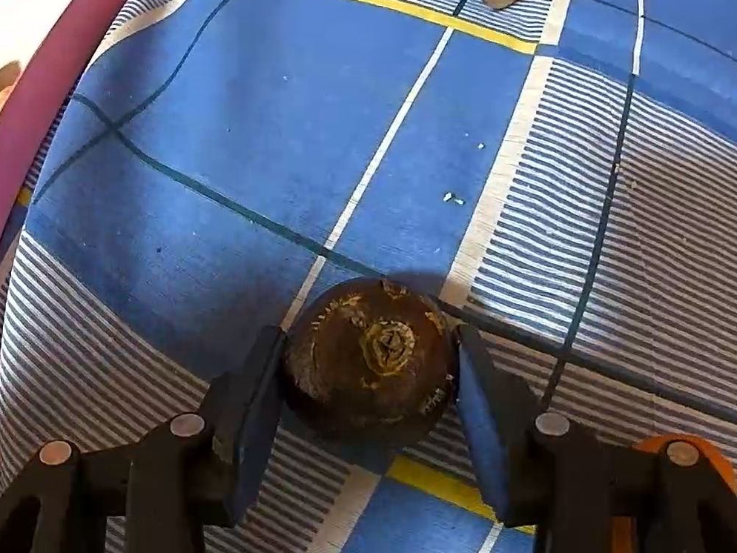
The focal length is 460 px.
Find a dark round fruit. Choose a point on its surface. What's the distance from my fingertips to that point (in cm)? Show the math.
Where the fingertips would meet: at (372, 342), depth: about 12.9 cm
Dark round fruit: at (371, 356), depth: about 10.1 cm
Forward = object depth - fingertip depth = 10.1 - 12.9 = -2.8 cm
Right of the fingertips: about 0.0 cm
Down from the fingertips: about -0.5 cm
Distance = sqrt(forward^2 + right^2 + down^2) = sqrt((-2.8)^2 + 0.0^2 + (-0.5)^2) = 2.8 cm
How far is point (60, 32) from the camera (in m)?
0.160
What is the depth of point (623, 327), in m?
0.117
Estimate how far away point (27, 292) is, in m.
0.124
